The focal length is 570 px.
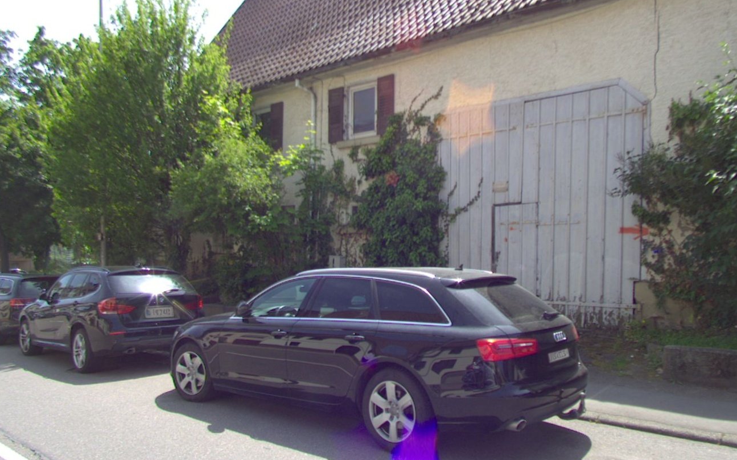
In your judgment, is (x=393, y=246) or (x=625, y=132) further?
(x=393, y=246)

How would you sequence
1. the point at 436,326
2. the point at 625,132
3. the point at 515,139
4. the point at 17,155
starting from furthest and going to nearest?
the point at 17,155
the point at 515,139
the point at 625,132
the point at 436,326

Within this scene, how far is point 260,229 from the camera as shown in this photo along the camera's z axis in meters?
11.1

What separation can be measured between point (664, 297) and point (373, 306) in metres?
5.40

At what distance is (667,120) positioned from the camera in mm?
8195

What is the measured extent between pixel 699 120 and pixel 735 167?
4.07 ft

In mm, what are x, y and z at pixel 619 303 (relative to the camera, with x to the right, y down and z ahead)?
(3809, 1094, 8532)

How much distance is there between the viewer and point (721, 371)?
5.84 metres

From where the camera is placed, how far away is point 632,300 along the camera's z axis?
27.6 ft

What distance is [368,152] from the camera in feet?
39.1

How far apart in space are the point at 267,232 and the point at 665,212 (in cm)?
689

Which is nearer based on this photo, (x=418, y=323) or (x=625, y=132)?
(x=418, y=323)

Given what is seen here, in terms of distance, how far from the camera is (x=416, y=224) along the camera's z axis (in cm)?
1046

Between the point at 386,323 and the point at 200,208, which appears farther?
the point at 200,208

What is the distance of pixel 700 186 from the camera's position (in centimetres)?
736

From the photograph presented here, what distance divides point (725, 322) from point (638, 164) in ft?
7.89

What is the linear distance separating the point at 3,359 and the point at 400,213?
25.4ft

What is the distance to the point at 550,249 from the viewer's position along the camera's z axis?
9.25 metres

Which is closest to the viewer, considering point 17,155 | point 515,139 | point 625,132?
point 625,132

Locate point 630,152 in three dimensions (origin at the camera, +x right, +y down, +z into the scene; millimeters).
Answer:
(3913, -1120, 8514)

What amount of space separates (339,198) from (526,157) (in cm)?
436

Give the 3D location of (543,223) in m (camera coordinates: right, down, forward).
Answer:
(2.88, -0.10, 9.33)

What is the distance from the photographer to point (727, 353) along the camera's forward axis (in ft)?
19.2
